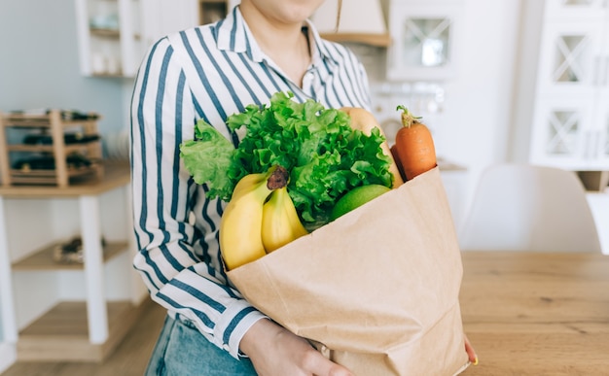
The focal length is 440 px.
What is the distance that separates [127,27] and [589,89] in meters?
2.83

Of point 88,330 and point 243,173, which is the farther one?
point 88,330

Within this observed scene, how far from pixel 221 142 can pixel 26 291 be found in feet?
6.51

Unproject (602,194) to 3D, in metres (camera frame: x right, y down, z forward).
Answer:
(1.96, 0.04, 2.87)

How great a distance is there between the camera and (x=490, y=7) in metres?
3.15

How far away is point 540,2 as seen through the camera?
2.78 m

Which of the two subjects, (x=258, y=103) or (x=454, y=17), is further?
(x=454, y=17)

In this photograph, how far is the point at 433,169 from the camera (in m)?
0.54

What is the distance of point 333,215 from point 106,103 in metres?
2.76

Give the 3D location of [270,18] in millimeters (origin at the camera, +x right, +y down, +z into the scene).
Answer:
(-63, -319, 824)

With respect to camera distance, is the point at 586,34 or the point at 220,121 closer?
the point at 220,121

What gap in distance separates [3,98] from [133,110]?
1.65 m

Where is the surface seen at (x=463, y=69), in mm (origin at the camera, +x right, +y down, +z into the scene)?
(1176, -878, 3236)

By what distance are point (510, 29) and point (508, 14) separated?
11 centimetres

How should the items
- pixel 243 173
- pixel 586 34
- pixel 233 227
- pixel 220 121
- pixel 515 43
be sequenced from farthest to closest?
pixel 515 43 → pixel 586 34 → pixel 220 121 → pixel 243 173 → pixel 233 227

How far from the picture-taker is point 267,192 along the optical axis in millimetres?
470

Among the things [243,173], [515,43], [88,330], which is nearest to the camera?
[243,173]

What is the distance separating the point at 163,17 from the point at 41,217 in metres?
1.48

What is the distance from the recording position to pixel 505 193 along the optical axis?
4.66 feet

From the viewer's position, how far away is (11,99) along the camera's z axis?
6.45 feet

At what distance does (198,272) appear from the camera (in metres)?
0.67

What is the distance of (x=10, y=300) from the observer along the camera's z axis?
6.24 feet

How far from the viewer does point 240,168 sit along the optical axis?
56 cm
